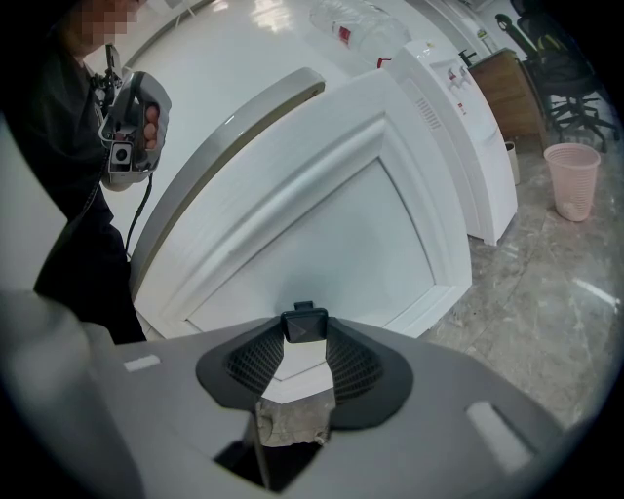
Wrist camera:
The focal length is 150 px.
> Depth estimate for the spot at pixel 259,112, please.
0.180 m
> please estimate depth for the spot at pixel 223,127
0.178 m
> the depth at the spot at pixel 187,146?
0.172 m
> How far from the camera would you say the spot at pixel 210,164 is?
0.195 m
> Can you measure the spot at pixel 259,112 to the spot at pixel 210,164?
0.116 m
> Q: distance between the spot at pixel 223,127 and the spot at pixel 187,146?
0.069 m
